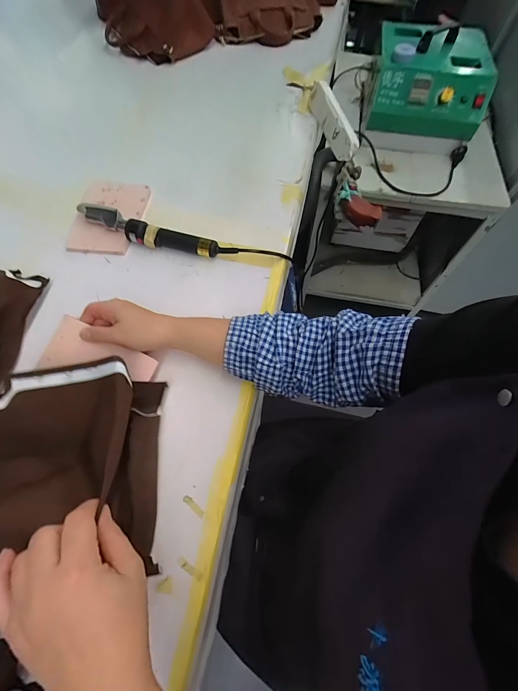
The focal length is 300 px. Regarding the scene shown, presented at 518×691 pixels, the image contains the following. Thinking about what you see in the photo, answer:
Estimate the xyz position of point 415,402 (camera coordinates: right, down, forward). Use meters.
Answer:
(0.147, 0.054, 0.283)

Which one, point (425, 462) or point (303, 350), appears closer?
point (425, 462)

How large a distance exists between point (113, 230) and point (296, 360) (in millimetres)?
411

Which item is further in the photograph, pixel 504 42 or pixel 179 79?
pixel 504 42

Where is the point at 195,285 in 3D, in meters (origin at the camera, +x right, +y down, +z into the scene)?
(-0.109, -0.104, 0.522)

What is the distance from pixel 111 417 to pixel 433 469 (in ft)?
1.026

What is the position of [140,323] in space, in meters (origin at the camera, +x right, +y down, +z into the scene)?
(-0.153, -0.029, 0.391)

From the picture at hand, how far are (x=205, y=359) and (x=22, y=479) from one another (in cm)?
23.7

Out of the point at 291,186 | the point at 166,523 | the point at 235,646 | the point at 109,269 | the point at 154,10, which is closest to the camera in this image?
the point at 166,523

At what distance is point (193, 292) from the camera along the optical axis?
0.526 metres

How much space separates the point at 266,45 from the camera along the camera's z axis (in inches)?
35.63

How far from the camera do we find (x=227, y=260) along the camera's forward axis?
527 millimetres

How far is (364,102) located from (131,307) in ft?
3.593

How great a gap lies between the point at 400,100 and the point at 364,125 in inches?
4.06

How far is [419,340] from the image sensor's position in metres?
0.297

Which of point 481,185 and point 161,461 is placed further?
point 481,185

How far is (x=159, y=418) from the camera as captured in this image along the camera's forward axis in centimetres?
37.6

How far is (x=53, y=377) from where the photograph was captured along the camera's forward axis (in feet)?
1.235

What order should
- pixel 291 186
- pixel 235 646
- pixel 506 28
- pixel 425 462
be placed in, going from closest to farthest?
pixel 425 462 → pixel 235 646 → pixel 291 186 → pixel 506 28

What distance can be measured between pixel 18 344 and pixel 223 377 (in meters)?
0.301

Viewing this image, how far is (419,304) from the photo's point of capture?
48.90 inches

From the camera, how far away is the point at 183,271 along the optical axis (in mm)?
524

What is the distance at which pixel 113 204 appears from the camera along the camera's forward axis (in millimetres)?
585
